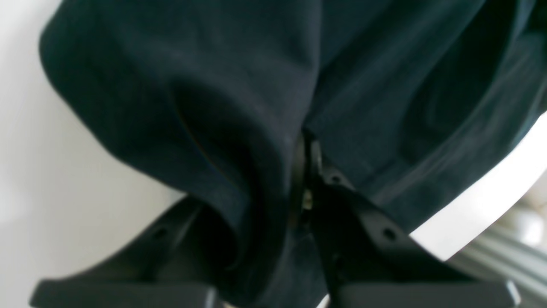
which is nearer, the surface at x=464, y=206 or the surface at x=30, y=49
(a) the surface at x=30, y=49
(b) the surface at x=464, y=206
a
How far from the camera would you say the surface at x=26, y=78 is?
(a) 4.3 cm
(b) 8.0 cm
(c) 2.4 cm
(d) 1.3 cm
b
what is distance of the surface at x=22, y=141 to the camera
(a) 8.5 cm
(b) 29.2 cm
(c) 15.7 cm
a
